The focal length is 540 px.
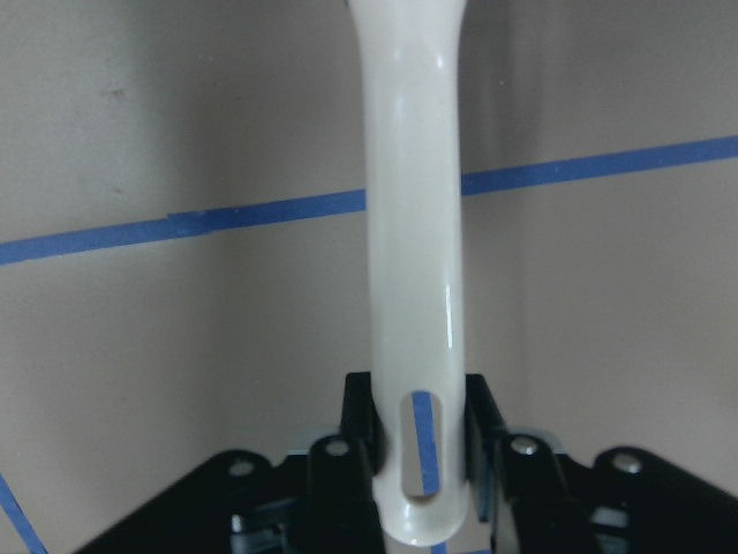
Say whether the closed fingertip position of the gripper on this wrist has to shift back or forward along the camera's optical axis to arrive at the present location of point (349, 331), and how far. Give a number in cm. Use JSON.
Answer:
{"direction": "forward", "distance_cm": 11.0}

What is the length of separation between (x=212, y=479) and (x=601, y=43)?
0.215 meters

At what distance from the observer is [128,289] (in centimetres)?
25.2

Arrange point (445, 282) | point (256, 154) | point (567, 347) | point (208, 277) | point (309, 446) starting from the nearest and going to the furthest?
point (309, 446) < point (445, 282) < point (256, 154) < point (208, 277) < point (567, 347)

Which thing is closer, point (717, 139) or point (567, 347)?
point (717, 139)

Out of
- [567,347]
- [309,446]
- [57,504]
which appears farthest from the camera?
[57,504]

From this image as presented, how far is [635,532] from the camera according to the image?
0.098 metres

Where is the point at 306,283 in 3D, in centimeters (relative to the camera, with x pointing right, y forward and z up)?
(-3.4, 25.6, -0.4)

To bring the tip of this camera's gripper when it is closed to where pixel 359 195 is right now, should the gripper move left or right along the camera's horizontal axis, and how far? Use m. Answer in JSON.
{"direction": "left", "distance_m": 0.020}

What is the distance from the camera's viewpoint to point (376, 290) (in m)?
0.144

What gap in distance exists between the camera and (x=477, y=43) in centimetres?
21.5

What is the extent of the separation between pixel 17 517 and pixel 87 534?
0.039 m

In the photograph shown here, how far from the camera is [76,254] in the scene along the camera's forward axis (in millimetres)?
243

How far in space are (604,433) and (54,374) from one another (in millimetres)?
296

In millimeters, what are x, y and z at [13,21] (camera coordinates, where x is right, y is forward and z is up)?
(-138, 203, 96)

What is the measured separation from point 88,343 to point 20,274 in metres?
0.044

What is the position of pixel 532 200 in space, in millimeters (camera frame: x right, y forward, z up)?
(70, 245, 34)

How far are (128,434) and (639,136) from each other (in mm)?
292

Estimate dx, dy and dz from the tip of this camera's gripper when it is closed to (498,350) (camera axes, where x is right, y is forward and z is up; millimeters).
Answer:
(50, 119, 0)

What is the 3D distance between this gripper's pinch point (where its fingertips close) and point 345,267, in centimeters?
10.7

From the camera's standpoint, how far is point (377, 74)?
0.137m

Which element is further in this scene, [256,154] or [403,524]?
[256,154]

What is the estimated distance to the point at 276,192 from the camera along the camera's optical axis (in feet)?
0.776

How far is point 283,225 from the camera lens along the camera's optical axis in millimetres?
243

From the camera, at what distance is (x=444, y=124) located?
13.9cm

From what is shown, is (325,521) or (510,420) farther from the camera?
(510,420)

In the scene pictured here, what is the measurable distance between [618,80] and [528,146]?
0.044m
